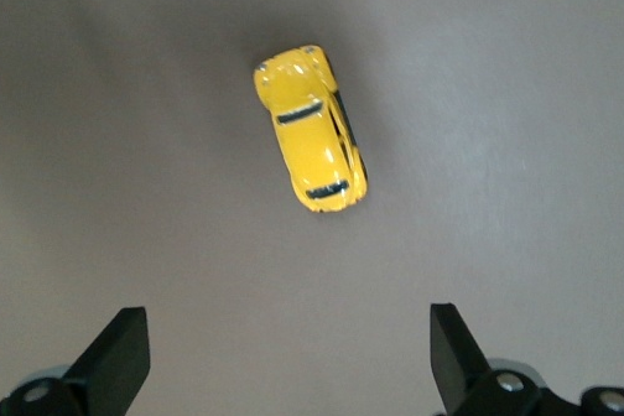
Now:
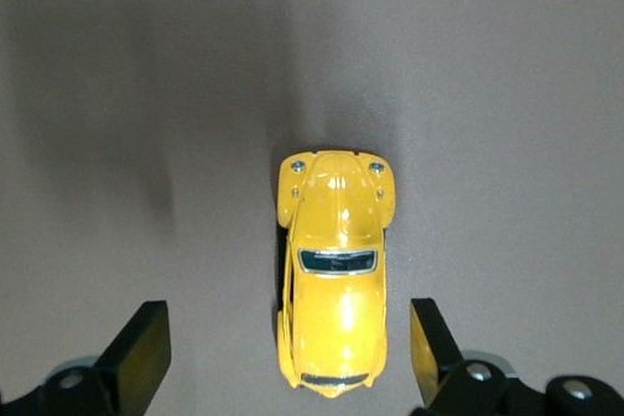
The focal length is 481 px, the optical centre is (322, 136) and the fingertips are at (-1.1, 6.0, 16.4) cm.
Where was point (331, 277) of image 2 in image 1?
[298, 123]
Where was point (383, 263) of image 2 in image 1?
[332, 107]
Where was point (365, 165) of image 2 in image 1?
[303, 52]
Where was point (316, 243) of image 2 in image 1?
[285, 108]
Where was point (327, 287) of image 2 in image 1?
[298, 130]
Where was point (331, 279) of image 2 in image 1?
[298, 125]
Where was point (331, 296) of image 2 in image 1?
[302, 135]
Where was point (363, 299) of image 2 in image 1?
[322, 130]
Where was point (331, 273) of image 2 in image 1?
[297, 121]
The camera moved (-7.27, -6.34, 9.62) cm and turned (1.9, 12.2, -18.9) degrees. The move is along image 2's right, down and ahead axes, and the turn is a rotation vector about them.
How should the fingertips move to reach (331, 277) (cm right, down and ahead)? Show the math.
Match in image 1: (298, 123)
Lens distortion: small
Without the rotation = (298, 123) rotated by (-1.9, -12.2, 18.9) degrees = (198, 114)
Shift in y = 114 - 277 = -163 px
Pixels from centre = 114 - 136 = -22 px
Depth = (focal length * move down - pixels from centre * move ahead) / shift = (481 * (-6.34) - (-22) * 9.62) / (-163) = (-3049.54 - (-211.64)) / (-163) = -2837.9 / (-163) = 17.4 cm
Right of the camera = (x - centre x) * depth / focal length = (331 - 322) * 17.4 / 481 = 0.3 cm
Down from the camera = (y - centre y) * depth / focal length = (277 - 136) * 17.4 / 481 = 5.1 cm
From the fingertips = (right, down, depth) - fingertips = (0.3, 5.1, 17.4) - (-1.1, 6.0, 16.4) = (1.4, -0.9, 1.0) cm
Would closing now pinch that exact spot? maybe
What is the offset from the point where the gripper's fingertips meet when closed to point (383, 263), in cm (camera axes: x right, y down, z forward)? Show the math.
Match in image 1: (332, 107)
Lens distortion: small
Without the rotation = (332, 107) rotated by (-1.9, -12.2, 18.9) degrees = (237, 110)
Shift in y = 110 - 263 = -153 px
Pixels from centre = 110 - 136 = -26 px
Depth = (focal length * move down - pixels from centre * move ahead) / shift = (481 * (-6.34) - (-26) * 9.62) / (-153) = (-3049.54 - (-250.12)) / (-153) = -2799.42 / (-153) = 18.3 cm
Right of the camera = (x - centre x) * depth / focal length = (383 - 322) * 18.3 / 481 = 2.3 cm
Down from the camera = (y - centre y) * depth / focal length = (263 - 136) * 18.3 / 481 = 4.8 cm
From the fingertips = (right, down, depth) - fingertips = (2.3, 4.8, 18.3) - (-1.1, 6.0, 16.4) = (3.4, -1.2, 1.9) cm
Would closing now pinch that exact spot? no
